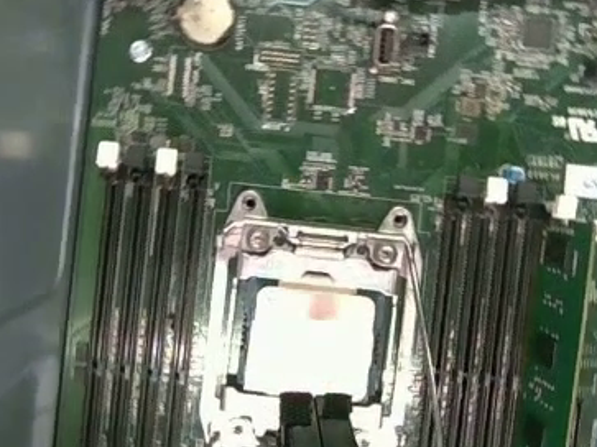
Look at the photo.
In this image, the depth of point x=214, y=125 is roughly 23.9 cm.
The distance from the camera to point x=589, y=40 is 24.0 cm.
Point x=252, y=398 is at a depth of 24.0 cm.
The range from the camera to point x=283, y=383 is 23.9 cm.
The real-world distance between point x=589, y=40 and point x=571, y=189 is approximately 5.6 cm.
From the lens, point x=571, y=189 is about 24.4 cm away.
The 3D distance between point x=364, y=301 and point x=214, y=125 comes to 8.4 cm.
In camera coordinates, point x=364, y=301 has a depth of 23.8 cm.
